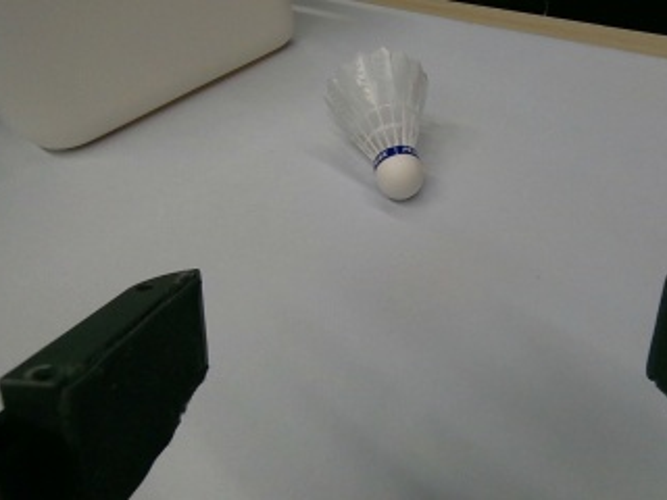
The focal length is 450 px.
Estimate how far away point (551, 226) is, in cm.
22.0
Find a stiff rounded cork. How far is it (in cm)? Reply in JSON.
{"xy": [399, 176], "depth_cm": 23.5}
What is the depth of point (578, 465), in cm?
14.2
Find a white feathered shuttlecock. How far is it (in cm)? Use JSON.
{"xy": [388, 117], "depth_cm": 24.5}
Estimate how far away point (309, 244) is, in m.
0.231
